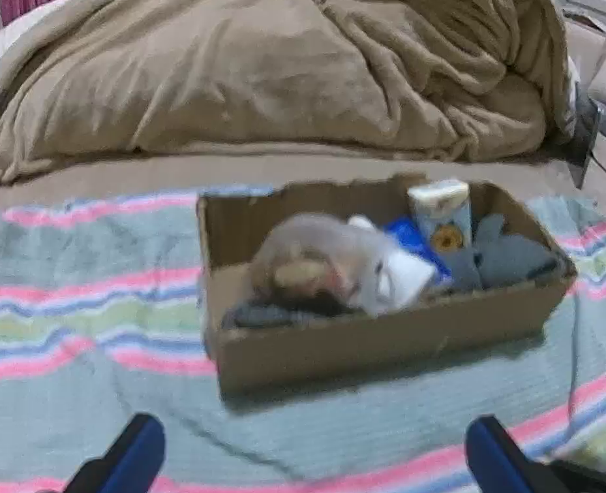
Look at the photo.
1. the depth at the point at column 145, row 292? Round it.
28 centimetres
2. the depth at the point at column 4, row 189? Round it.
43 centimetres
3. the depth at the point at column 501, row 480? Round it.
8 centimetres
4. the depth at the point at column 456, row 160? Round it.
59 centimetres
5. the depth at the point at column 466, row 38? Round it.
50 centimetres
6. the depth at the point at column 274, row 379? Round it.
22 centimetres
